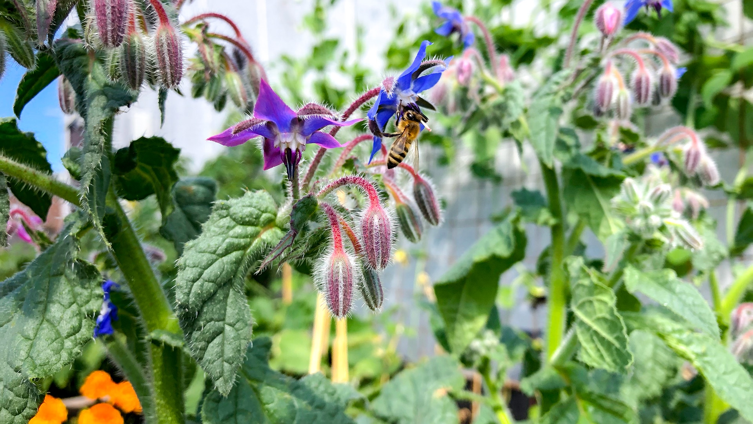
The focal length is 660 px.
Find which of the drooping bud cluster located at (654, 213) and the green leaf located at (224, 283) lies farther from the camera.
the drooping bud cluster

The green stem located at (555, 263) or the blue borage flower located at (404, 94): which one is nearer the camera?
the blue borage flower

How far into the scene is the pink flower bud located at (133, 58), counting from the camera?
11.8 centimeters

